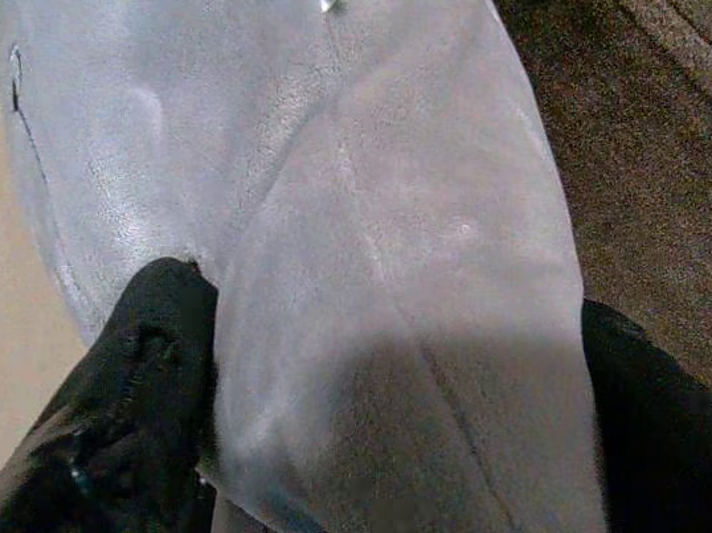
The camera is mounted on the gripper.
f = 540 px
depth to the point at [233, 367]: 0.08 m
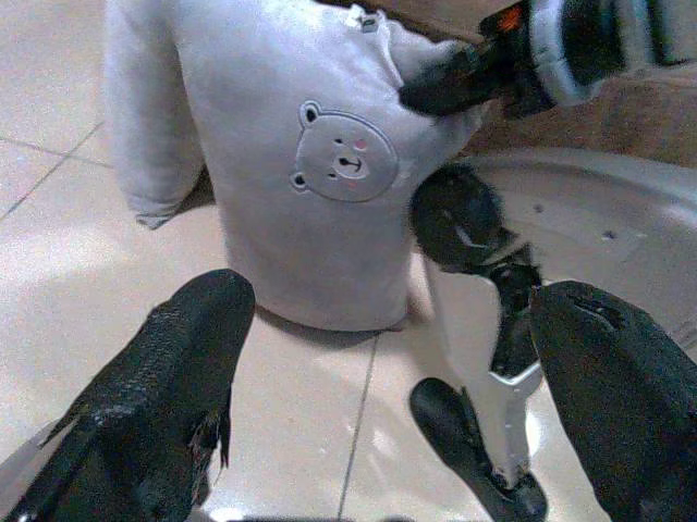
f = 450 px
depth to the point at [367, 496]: 0.53 m
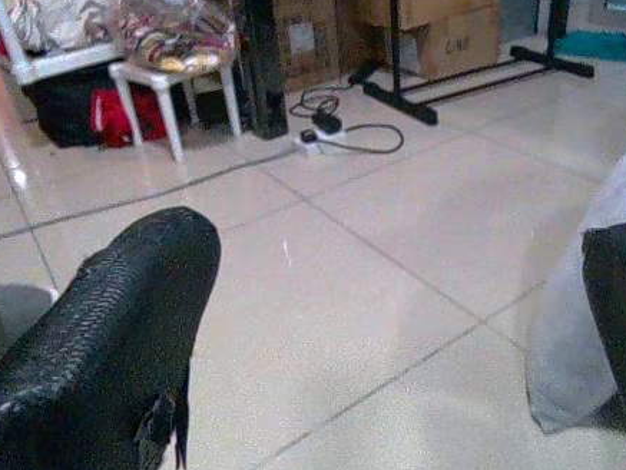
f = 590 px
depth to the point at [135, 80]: 1.55 m
